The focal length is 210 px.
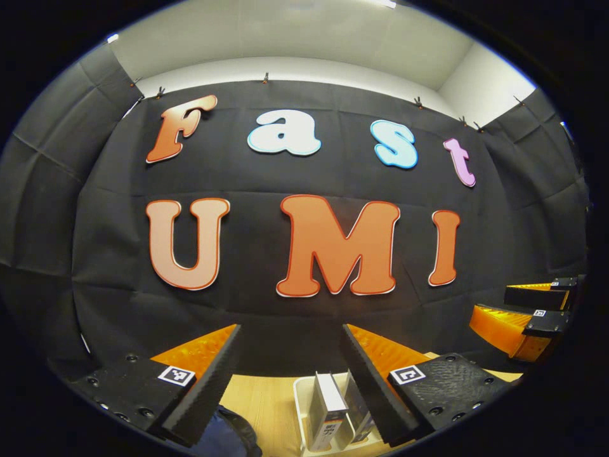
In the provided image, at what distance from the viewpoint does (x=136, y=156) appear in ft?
1.853

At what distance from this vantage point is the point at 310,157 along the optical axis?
611 millimetres

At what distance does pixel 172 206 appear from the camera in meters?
0.559

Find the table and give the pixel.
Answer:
(265, 400)

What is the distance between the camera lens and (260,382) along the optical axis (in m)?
0.497

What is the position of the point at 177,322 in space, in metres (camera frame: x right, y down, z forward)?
(-0.428, 0.367, 0.522)

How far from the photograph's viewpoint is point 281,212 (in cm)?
57.4

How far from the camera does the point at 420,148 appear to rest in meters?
0.666

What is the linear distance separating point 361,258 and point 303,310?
0.243 meters

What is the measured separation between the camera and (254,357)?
535 mm

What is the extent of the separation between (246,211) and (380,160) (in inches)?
19.10

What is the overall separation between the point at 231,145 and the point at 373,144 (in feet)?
1.623

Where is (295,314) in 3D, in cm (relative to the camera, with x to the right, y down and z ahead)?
(-2.1, 28.9, 55.1)

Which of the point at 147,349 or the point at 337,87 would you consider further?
the point at 337,87

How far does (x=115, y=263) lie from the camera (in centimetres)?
48.5

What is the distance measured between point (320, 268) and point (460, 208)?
0.638 m

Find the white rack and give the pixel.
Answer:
[302,406]

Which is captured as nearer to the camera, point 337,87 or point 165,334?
point 165,334
